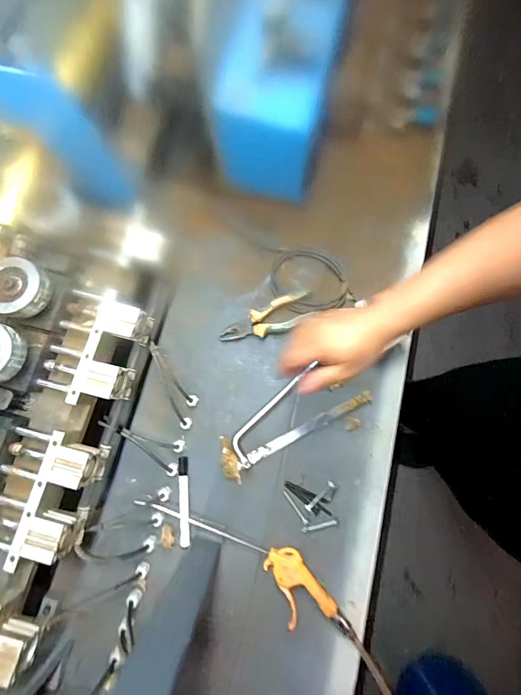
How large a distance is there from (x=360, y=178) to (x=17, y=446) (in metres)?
0.84

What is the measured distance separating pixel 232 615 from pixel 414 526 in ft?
2.79

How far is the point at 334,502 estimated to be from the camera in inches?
25.51

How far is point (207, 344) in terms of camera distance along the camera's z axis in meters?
0.66

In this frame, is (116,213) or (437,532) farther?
(437,532)

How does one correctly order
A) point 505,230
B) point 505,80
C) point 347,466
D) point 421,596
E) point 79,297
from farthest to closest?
point 421,596 > point 505,80 > point 347,466 > point 79,297 > point 505,230

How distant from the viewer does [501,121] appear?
924 millimetres

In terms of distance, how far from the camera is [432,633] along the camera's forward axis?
42.61 inches

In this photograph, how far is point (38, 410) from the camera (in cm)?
52.6

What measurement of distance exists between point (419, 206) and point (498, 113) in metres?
0.38

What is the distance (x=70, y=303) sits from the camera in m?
0.53

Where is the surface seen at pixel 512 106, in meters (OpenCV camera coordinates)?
(0.679, -0.652, 0.877)

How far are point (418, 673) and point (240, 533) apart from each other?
816mm

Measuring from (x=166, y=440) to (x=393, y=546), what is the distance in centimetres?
97.1

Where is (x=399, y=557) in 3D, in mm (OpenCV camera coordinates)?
(454, 671, 1200)

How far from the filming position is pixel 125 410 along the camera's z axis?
63.6 centimetres

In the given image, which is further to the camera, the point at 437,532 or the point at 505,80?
the point at 437,532

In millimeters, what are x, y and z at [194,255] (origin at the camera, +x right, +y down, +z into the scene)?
(-121, -175, 650)

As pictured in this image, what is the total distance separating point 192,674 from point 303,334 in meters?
0.53

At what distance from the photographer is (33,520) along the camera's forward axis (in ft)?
1.54

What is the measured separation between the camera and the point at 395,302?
0.40 metres

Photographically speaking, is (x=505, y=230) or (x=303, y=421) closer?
(x=505, y=230)

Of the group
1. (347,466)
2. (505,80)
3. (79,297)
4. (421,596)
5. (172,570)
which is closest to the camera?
(79,297)
